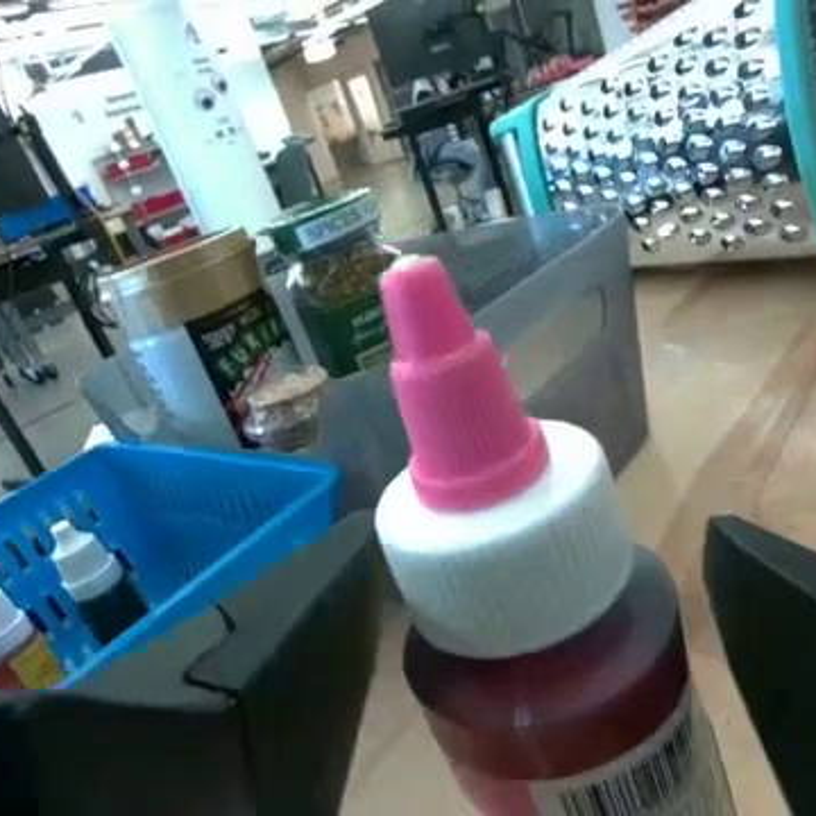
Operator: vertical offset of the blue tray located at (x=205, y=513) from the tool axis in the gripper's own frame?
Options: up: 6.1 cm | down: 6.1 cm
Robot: down: 6.1 cm
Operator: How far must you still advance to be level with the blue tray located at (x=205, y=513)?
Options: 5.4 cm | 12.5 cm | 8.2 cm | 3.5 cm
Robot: 12.5 cm
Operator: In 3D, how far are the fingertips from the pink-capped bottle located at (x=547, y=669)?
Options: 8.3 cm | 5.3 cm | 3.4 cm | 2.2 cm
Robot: 3.4 cm
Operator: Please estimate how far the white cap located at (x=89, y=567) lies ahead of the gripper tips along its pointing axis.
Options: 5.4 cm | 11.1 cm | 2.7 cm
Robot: 11.1 cm
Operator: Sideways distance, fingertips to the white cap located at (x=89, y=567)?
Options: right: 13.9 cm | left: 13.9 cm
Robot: left: 13.9 cm
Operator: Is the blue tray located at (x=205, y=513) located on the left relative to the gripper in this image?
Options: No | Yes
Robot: Yes
